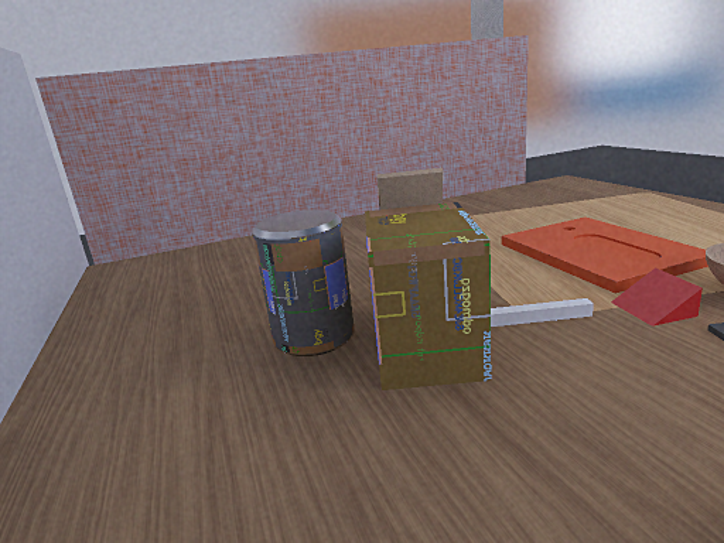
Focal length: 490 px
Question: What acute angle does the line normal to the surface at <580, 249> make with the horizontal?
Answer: About 86 degrees

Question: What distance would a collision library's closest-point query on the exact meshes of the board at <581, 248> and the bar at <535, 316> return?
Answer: About 0.05 m

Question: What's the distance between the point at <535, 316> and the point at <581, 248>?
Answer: About 0.17 m

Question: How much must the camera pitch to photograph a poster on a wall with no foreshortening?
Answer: About 21 degrees

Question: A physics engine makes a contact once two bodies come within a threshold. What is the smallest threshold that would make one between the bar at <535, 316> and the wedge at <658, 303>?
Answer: About 0.03 m

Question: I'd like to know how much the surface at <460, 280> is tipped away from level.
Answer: About 90 degrees

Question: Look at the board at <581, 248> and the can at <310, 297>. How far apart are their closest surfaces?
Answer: About 0.24 m

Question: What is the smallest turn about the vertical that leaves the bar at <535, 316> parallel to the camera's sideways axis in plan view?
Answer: About 2 degrees

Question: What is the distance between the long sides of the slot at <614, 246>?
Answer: About 0.04 m

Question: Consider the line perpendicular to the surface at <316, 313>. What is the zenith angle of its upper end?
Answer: About 90 degrees

